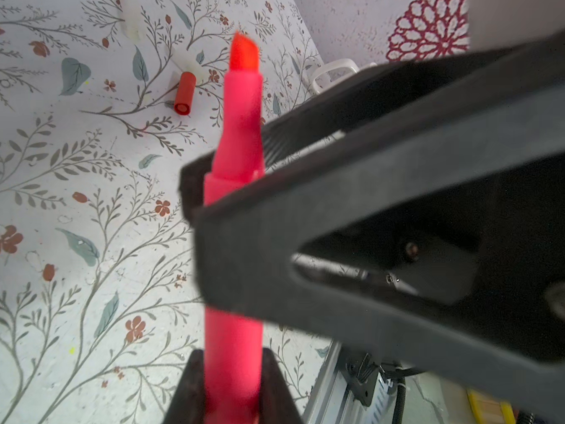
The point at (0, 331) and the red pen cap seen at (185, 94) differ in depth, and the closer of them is the point at (0, 331).
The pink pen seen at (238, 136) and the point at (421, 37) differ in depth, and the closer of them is the pink pen seen at (238, 136).
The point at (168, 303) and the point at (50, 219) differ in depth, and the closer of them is the point at (50, 219).
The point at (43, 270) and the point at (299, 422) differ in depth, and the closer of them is the point at (299, 422).
